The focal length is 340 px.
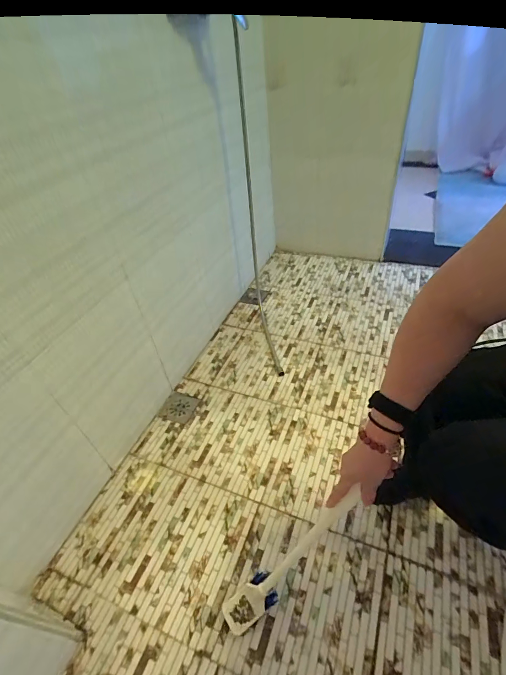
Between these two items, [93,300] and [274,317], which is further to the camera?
[274,317]

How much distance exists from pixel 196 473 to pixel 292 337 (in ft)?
1.952

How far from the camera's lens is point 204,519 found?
0.843 m

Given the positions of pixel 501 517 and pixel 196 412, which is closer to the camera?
pixel 501 517

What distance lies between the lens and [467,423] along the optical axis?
1.525 feet

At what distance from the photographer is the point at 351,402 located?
1056 mm

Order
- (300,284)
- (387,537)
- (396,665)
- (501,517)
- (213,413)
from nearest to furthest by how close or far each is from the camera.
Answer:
(501,517) < (396,665) < (387,537) < (213,413) < (300,284)

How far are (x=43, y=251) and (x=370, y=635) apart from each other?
964 millimetres

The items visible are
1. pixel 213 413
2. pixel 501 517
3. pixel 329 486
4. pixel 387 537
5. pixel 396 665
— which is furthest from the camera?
pixel 213 413

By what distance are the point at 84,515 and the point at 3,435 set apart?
0.369 meters

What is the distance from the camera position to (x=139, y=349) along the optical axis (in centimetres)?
99.6

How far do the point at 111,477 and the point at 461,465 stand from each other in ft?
2.835

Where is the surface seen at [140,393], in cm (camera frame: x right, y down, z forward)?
(-34.1, 16.9, 103.4)

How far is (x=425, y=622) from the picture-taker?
667 millimetres

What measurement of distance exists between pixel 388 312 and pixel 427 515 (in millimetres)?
756

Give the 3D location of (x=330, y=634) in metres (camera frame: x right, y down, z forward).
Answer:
(0.153, 0.582, 0.669)

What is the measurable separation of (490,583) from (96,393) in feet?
3.178

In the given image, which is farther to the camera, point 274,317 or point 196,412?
point 274,317

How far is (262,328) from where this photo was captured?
1.327 m

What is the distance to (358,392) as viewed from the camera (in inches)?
42.65

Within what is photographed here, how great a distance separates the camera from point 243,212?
4.252 ft

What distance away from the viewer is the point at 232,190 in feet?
3.825

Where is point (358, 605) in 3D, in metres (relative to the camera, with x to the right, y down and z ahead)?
(0.215, 0.546, 0.697)
